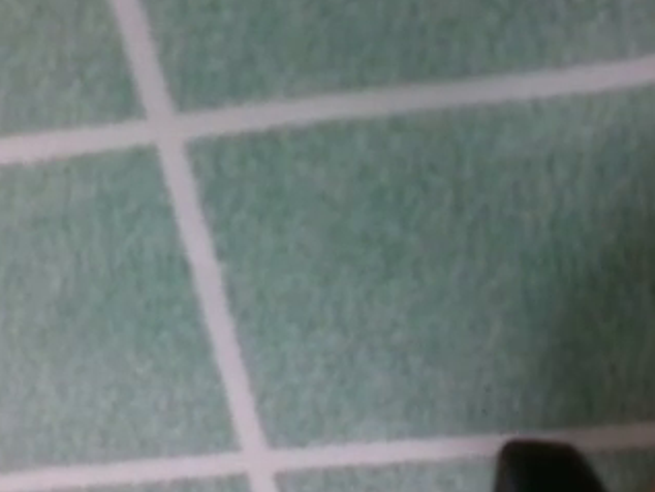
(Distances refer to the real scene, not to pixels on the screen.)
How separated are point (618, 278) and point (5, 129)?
0.068 meters

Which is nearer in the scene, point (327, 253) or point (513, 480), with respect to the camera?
point (513, 480)

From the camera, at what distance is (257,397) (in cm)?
14.7

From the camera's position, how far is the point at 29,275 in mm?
142

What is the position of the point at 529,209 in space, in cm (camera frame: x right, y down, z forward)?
(2.1, -0.4, 13.2)

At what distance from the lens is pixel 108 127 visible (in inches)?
5.19

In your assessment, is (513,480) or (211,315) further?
(211,315)

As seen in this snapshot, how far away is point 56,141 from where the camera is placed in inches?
5.25

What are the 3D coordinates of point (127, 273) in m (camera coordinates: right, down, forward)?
(-0.023, 0.003, 0.140)

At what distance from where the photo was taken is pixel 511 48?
0.406 ft

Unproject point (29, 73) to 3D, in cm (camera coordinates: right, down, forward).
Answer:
(-3.1, -1.8, 13.0)

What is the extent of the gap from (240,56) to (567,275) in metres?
0.042

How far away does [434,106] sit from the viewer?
12.7 cm

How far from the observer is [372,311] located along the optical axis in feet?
0.458

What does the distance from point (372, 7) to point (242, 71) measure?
0.015 meters

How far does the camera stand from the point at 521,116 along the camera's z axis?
0.417ft

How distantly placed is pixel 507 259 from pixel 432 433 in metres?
0.025

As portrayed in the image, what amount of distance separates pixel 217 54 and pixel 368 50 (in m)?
0.016

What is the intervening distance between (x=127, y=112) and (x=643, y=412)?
67 mm

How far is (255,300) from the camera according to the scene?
0.461 ft
